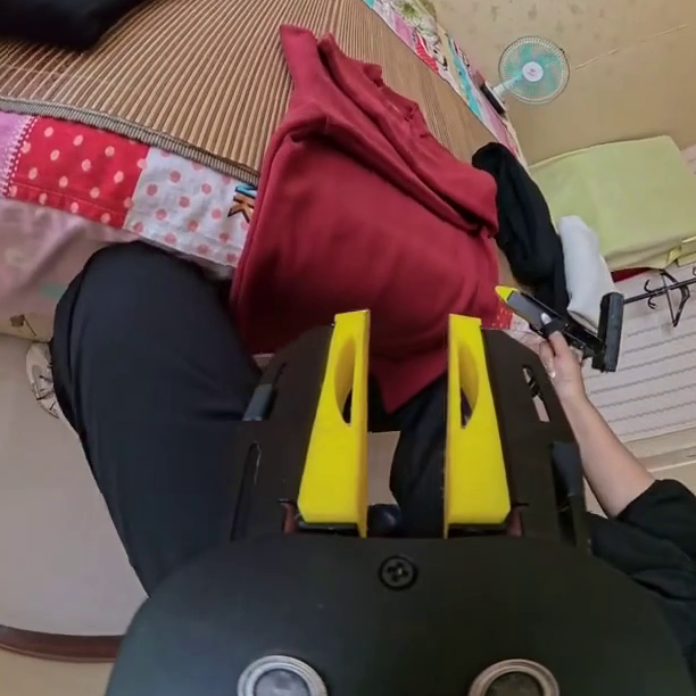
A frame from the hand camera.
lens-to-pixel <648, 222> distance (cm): 142.2
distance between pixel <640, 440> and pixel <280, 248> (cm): 277.7
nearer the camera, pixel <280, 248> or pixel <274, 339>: pixel <280, 248>
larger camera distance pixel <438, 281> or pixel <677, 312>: pixel <677, 312>
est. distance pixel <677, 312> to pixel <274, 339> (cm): 269.5
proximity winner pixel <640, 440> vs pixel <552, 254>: pixel <552, 254>
